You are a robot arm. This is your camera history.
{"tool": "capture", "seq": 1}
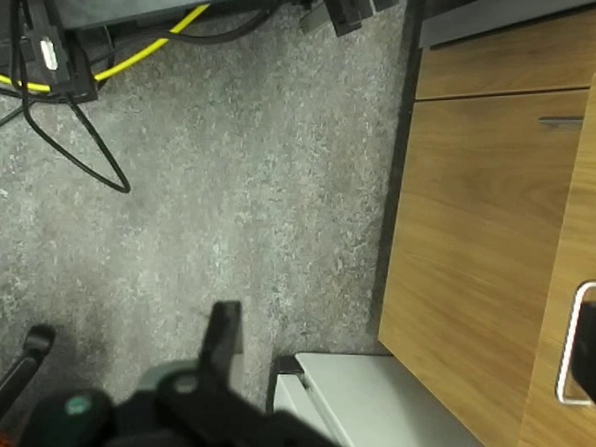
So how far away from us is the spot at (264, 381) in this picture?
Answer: 1.235 m
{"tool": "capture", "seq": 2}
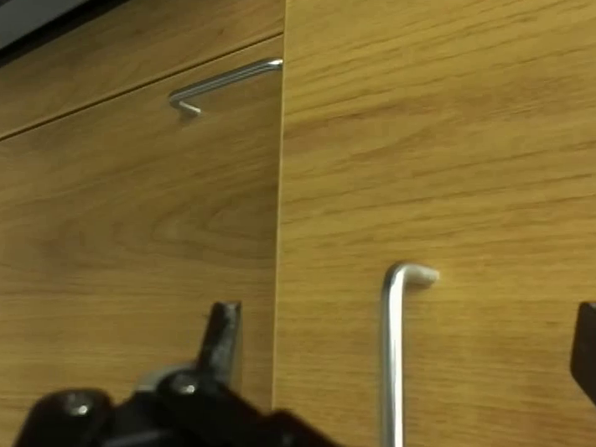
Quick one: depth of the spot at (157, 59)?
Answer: 0.470 m
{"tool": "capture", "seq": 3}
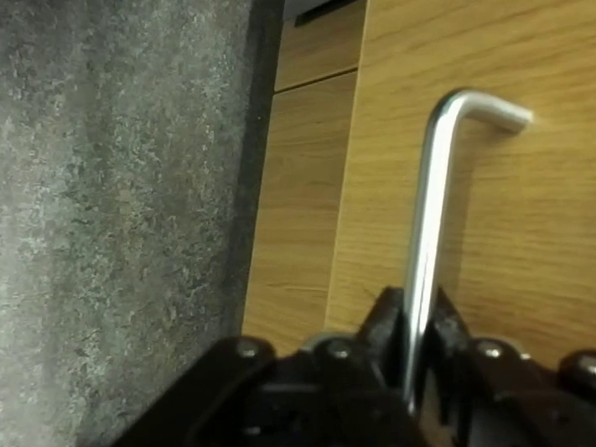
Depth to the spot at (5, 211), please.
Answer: 0.767 m
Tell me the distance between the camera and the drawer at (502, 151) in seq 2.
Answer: 0.221 m
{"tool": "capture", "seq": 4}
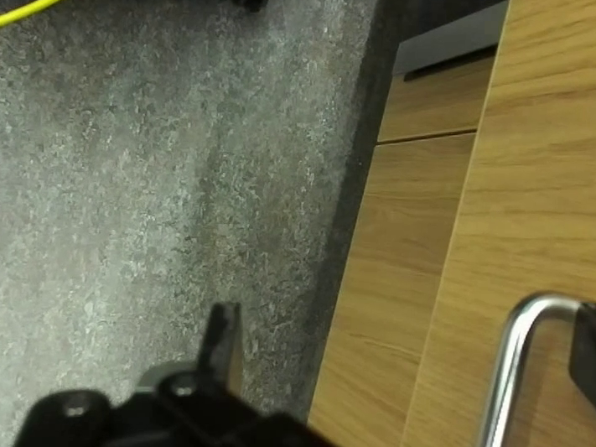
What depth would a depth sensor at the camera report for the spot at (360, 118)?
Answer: 0.961 m
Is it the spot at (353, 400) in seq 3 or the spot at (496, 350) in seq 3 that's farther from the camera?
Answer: the spot at (496, 350) in seq 3
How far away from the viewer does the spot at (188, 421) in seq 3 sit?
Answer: 0.102 m
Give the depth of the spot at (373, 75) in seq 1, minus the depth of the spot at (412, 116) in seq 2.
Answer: 0.933 m
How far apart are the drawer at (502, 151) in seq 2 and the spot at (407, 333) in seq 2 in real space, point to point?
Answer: 0.074 m
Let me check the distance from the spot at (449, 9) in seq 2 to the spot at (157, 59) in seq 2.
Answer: 0.284 m
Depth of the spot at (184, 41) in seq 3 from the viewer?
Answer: 0.882 m
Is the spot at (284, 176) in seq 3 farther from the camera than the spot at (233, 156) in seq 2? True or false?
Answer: true
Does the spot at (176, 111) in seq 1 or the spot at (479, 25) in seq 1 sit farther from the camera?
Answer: the spot at (176, 111) in seq 1
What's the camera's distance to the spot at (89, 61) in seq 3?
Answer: 0.815 m
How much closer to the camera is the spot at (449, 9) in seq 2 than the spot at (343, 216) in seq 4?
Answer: 0.709 m
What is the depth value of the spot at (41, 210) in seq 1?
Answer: 1.131 m
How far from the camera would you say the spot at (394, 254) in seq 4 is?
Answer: 0.740 m
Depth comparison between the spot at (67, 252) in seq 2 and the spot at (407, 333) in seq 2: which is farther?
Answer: the spot at (67, 252) in seq 2
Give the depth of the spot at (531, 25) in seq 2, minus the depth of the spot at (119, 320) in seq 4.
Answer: -0.615 m
